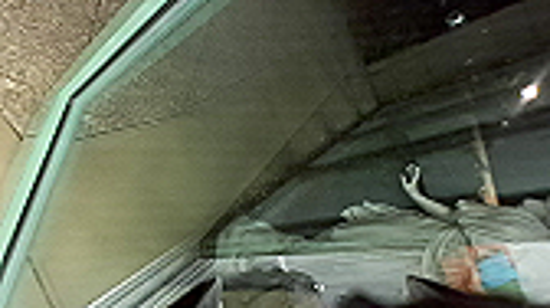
What distance is point [427, 286] from the camera at? Report lengths in centimetres. roughly 10.8 centimeters
What distance is point [211, 289] from the camera at? Report lengths in centimetres. roughly 11.7 centimeters
Find the real distance, not the image one, between point [427, 286] and point [211, 289]. Report lengths in centimetres. roughly 8.1 centimeters
